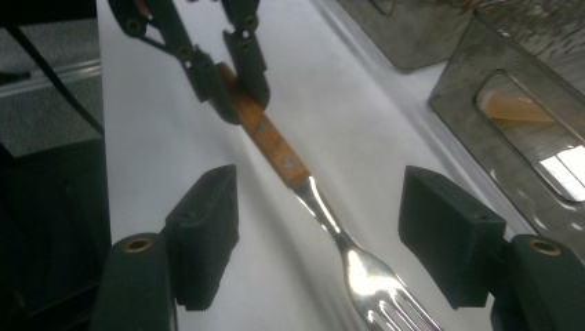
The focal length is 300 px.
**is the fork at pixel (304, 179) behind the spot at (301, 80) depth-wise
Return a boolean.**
False

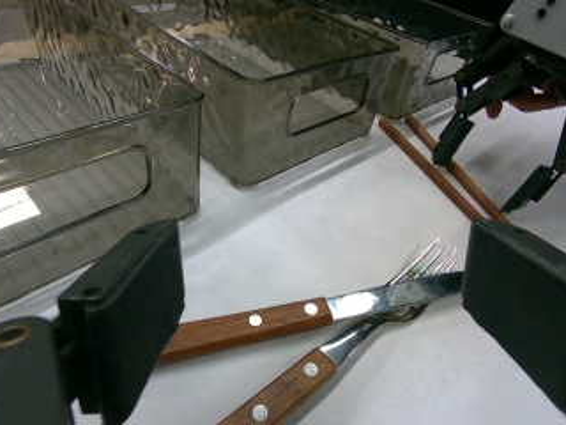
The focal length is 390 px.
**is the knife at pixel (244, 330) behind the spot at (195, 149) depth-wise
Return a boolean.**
False

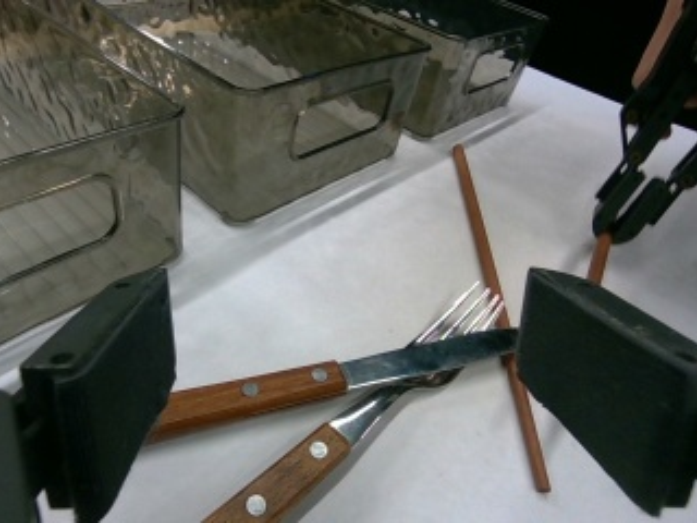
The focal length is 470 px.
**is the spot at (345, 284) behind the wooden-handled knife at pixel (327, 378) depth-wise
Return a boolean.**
True

